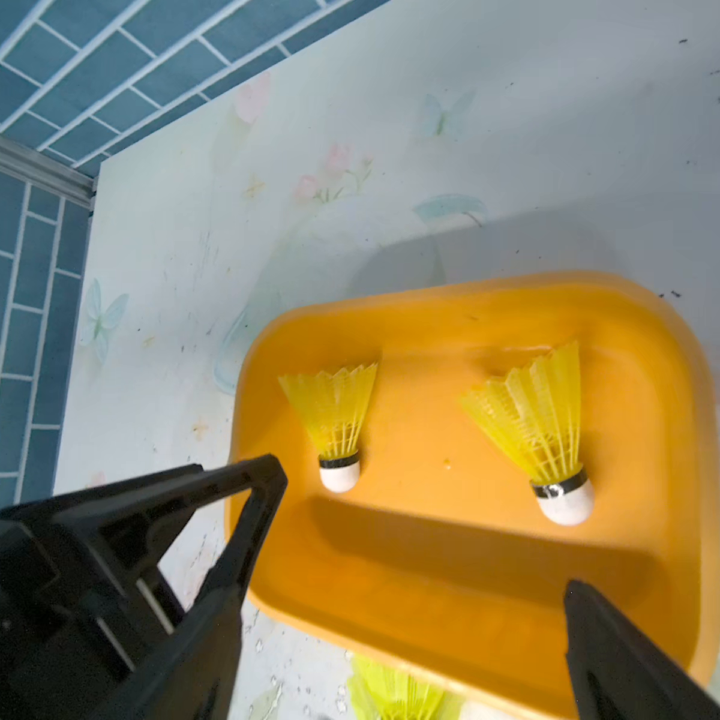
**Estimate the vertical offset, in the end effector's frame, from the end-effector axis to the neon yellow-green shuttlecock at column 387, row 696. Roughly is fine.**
0.14 m down

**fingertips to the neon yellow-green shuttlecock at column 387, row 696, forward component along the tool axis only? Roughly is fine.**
roughly 0.05 m

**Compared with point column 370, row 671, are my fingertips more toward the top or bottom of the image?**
top

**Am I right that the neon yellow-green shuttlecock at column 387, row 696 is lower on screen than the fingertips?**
yes

